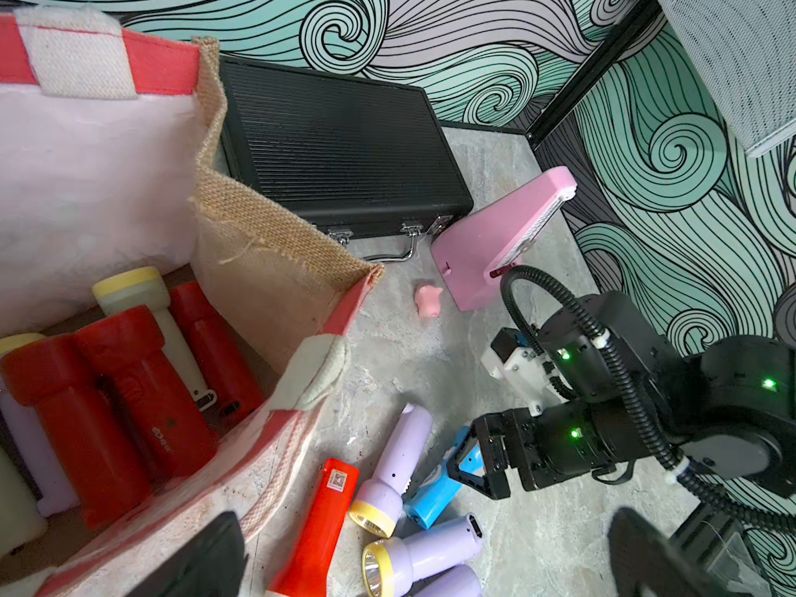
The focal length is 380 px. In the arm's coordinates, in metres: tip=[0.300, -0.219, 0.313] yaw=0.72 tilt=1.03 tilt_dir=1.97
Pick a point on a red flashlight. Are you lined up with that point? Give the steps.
Red flashlight: at (46, 372)
Where the gripper would land if it went straight down: (270, 520)
Offset right in the image ≈ -0.162 m
Offset up in the image ≈ 0.081 m
Image right, in the arm's axes = (cos(yaw), sin(yaw)) = (cos(0.72), sin(0.72)) = (0.752, 0.659)
Image up, in the arm's axes = (-sin(yaw), cos(yaw)) = (-0.659, 0.752)
Move = offset right × image right + offset up × image up = -0.162 × (0.752, 0.659) + 0.081 × (-0.659, 0.752) = (-0.175, -0.046) m
Goal = tip + move = (0.300, -0.219) + (-0.175, -0.046) = (0.125, -0.265) m
Length of the move = √((-0.175)² + (-0.046)²) = 0.181 m
Lined up (within 0.02 m)? 0.181 ≥ 0.02, so no
